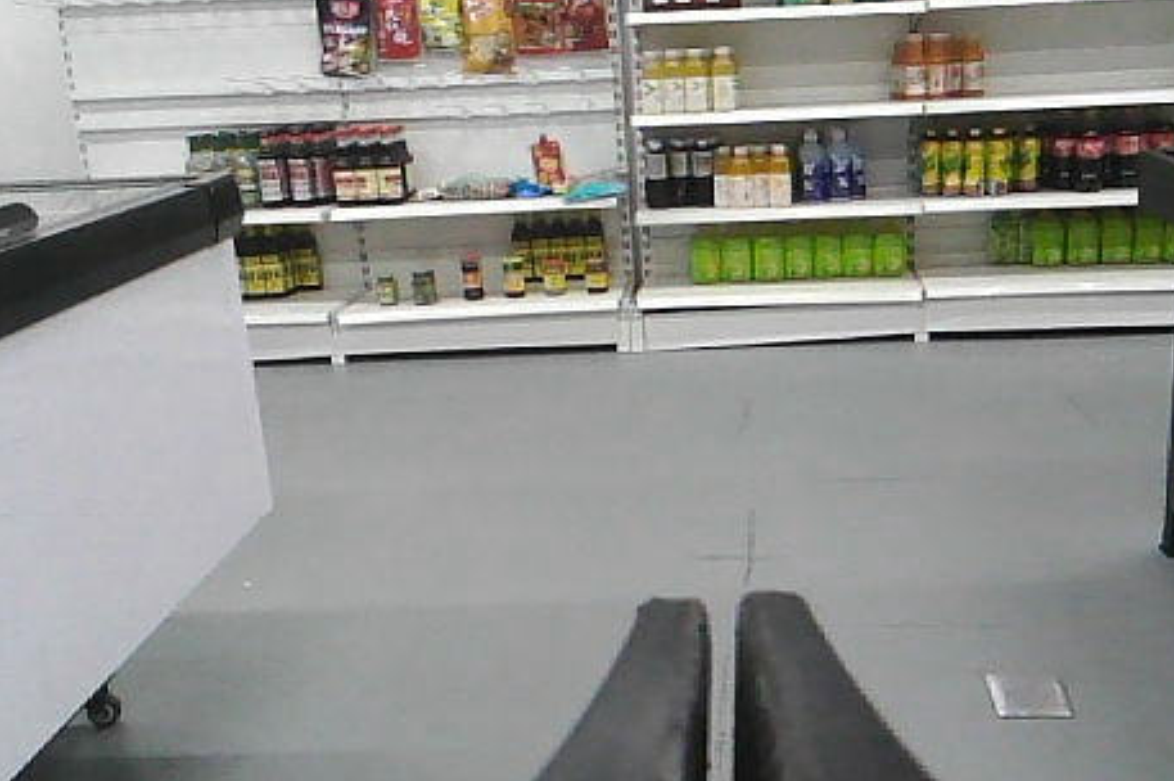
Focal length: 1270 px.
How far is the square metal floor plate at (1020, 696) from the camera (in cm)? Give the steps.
Actual size ≈ 11.4 cm
Opposite edges: (992, 696), (1069, 696)
Size in pixels = 1069 - 992 = 77 px
Depth = focal length * actual size / size in pixels = 1270 * 11.4 / 77 = 188.0 cm
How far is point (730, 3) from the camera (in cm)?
382.4
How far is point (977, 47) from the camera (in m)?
3.869
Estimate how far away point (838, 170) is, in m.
3.876
